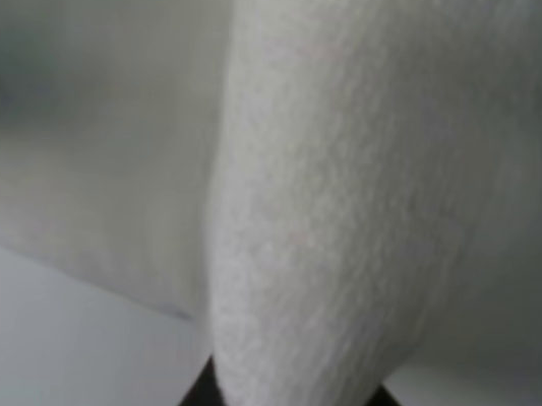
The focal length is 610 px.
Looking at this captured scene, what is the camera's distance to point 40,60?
0.838 feet

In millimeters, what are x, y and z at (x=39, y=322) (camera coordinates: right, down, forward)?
(-115, 59, 304)

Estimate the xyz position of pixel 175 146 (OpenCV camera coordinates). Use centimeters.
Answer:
(-3.8, -2.2, 24.3)

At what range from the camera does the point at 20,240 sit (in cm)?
29.3

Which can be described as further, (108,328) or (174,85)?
(108,328)

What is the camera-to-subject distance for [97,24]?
0.788ft

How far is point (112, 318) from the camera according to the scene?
11.11 inches

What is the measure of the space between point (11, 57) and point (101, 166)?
0.060m

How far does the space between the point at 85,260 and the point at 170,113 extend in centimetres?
8.6

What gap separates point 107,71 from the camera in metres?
0.244

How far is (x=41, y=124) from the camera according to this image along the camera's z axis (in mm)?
265

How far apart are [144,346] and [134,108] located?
0.109m

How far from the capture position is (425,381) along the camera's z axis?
225 millimetres

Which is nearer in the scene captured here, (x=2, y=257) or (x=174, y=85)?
(x=174, y=85)

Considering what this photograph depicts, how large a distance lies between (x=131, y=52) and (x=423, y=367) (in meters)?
0.161

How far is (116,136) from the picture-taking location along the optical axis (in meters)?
0.251

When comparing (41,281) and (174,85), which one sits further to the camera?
(41,281)

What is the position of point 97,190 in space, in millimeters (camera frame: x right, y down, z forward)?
(-75, -6, 265)

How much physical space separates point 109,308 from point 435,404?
5.77 inches

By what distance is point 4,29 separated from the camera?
10.13 inches

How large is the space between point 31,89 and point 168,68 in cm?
6.9
